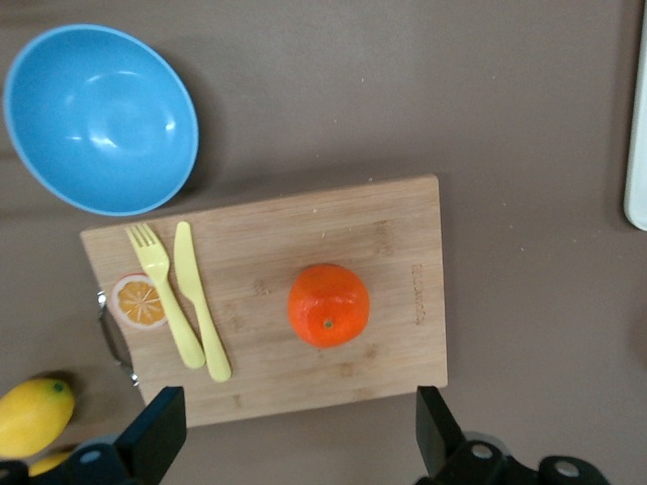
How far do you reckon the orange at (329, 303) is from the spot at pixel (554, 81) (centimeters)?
28.2 cm
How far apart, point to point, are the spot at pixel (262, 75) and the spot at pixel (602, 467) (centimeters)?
62.8 cm
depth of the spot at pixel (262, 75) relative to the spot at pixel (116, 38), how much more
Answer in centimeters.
5.6 cm
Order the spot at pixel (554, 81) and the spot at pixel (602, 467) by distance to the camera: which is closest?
The spot at pixel (554, 81)
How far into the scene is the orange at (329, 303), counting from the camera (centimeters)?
33.0 cm
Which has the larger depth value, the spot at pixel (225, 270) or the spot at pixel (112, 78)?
The spot at pixel (225, 270)
